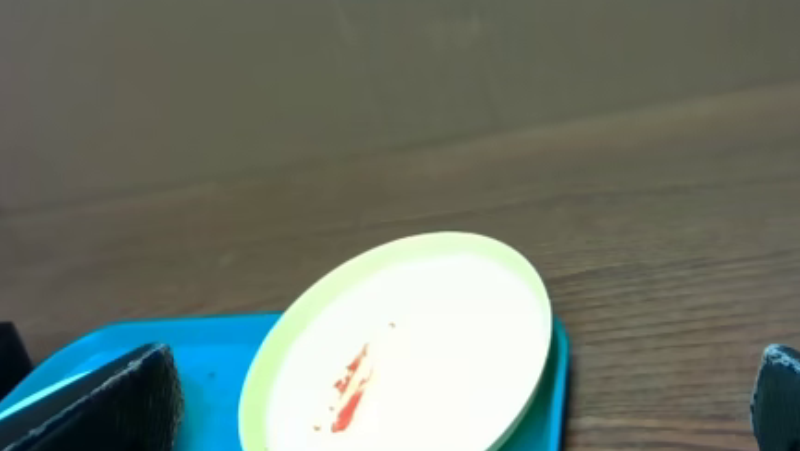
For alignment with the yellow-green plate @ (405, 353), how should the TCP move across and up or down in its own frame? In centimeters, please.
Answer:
left 3.6, down 18.5
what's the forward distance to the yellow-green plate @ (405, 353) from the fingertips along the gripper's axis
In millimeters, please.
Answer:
205
